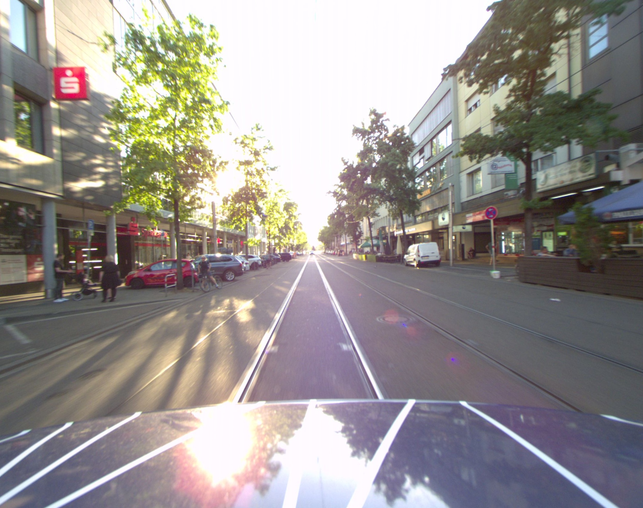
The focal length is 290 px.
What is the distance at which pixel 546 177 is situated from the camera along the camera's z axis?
13.3 metres

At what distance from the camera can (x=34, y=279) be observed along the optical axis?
1320 cm

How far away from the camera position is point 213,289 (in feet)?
48.3

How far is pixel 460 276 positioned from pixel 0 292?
20783 millimetres

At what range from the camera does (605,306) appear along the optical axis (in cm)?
735

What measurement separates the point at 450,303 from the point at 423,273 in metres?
9.51

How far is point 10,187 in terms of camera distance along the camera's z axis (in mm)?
9211

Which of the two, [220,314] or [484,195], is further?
[484,195]

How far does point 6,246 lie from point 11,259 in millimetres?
604

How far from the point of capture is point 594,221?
8.32m

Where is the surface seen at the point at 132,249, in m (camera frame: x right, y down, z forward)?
(-13.69, -0.34, 20.65)

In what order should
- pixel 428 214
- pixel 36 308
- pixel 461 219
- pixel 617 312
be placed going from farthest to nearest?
1. pixel 428 214
2. pixel 461 219
3. pixel 36 308
4. pixel 617 312

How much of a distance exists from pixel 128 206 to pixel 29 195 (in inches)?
126

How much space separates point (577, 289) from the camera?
893 cm

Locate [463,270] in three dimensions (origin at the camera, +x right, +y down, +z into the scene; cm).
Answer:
(879, 99, 1844)

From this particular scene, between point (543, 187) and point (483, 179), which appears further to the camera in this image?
point (483, 179)

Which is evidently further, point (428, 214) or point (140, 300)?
point (428, 214)

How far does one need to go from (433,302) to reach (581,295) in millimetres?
4327

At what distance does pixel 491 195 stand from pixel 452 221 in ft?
12.0

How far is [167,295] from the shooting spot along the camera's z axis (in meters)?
13.1

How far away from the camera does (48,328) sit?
719cm

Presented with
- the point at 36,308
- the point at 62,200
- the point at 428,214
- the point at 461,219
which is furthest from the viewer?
the point at 428,214

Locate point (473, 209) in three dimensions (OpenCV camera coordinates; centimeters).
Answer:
(1025, -299, 2012)
